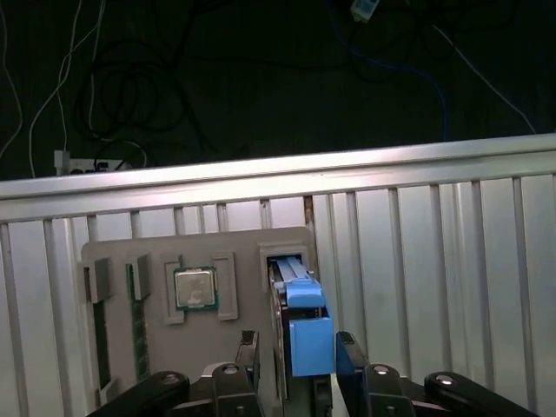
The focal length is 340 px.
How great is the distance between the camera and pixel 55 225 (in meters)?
0.306

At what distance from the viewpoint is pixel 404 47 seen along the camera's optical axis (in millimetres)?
1129

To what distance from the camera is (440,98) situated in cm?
114.0

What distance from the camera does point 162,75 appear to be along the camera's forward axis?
110.6 cm

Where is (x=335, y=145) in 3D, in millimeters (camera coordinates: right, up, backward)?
(189, 222, -1131)

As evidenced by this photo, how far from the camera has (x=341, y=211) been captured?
31.5 centimetres

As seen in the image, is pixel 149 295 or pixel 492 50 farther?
pixel 492 50

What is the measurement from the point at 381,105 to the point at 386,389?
1158 mm

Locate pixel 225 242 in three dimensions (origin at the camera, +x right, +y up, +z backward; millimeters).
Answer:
(-46, -26, -303)

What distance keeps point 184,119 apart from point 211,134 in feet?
0.326

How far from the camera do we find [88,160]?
110.0cm

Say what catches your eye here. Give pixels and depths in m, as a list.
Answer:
- green memory strip (131, 300): 0.277 m
- ribbed metal table (417, 261): 0.318 m
- grey holder (234, 251): 0.303 m
- square processor chip (196, 287): 0.292 m
- disk (309, 304): 0.162 m

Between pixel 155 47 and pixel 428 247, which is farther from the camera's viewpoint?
pixel 155 47

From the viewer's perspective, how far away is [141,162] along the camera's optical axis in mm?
1113

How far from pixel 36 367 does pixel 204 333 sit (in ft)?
0.520

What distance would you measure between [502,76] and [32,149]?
1.584m

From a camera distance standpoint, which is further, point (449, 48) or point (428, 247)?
point (449, 48)

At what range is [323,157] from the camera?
313 mm
